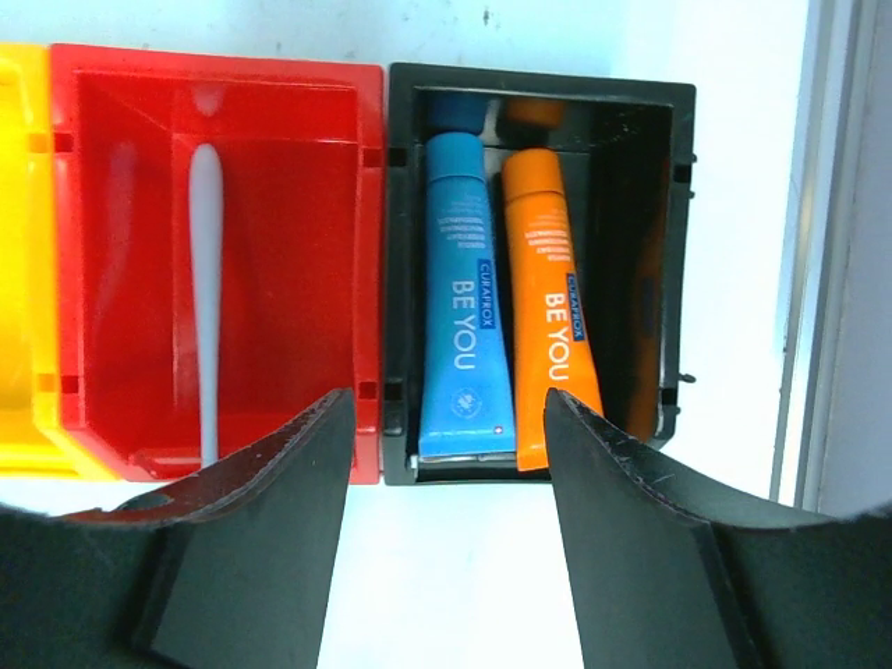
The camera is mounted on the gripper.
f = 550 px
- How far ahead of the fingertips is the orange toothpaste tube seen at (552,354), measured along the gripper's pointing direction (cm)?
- About 7.0 cm.
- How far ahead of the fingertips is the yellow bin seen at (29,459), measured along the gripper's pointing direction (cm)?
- About 2.8 cm.
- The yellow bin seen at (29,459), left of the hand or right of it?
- Left.
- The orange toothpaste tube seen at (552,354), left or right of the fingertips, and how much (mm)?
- Right: 47 mm.
